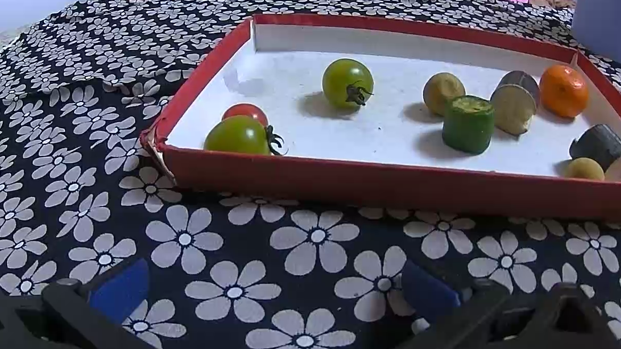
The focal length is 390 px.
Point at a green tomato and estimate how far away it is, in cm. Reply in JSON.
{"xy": [346, 80], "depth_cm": 23.9}
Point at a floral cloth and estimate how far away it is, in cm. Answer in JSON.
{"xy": [25, 180], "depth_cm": 21.6}
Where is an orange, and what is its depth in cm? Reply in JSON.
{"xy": [564, 92], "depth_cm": 22.4}
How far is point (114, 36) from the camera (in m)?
0.452
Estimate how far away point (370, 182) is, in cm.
16.9
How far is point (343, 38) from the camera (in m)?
0.316
